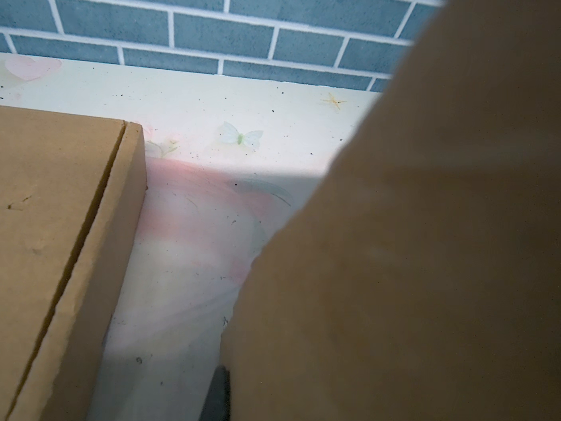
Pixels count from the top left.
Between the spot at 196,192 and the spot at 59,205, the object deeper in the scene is the spot at 196,192.
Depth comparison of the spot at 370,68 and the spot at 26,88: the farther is the spot at 370,68.
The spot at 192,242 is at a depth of 17.2 centimetres.
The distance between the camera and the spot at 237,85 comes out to 32.0 centimetres.
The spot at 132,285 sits 14.2 centimetres from the camera.
